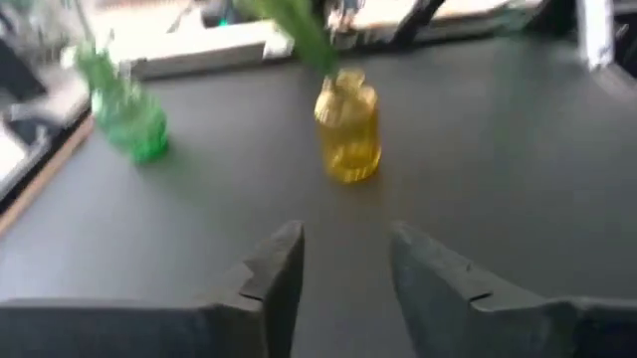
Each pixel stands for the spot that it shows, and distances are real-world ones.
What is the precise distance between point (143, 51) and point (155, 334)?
2.476 feet

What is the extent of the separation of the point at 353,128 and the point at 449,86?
209 mm

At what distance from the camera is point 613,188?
0.938 ft

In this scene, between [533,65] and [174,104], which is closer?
[533,65]

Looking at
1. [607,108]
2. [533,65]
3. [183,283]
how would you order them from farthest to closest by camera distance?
[533,65]
[607,108]
[183,283]

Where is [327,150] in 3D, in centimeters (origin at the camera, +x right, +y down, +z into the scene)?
(0.8, -3.2, 33.1)

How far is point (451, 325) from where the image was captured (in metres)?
0.065

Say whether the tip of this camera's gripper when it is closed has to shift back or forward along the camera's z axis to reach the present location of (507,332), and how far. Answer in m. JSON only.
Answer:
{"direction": "back", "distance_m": 0.061}

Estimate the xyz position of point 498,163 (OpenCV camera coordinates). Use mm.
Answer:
(180, -19, 326)

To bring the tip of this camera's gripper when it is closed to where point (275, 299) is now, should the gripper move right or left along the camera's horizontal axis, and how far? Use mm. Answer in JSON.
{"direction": "left", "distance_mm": 19}

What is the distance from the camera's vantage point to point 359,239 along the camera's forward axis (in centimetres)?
29.1

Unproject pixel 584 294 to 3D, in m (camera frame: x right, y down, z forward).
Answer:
(0.190, 0.081, 0.229)

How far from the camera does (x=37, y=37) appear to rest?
12.529ft

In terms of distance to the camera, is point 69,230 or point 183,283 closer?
point 183,283

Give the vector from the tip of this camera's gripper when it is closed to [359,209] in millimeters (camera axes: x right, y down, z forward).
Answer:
(28, 8, 205)

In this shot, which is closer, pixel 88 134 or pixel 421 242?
pixel 421 242

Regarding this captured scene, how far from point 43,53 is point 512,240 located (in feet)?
16.303

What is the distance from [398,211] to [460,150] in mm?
107

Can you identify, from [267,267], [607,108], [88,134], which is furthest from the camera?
[88,134]

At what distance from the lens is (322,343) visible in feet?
0.771

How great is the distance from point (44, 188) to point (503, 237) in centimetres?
54.1

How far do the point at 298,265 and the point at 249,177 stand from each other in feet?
0.964

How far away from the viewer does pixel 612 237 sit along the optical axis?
0.837 ft

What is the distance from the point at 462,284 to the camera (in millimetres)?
64

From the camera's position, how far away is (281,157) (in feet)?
1.268

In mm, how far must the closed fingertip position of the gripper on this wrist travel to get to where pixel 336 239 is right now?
188

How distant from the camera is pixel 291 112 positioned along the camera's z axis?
447mm
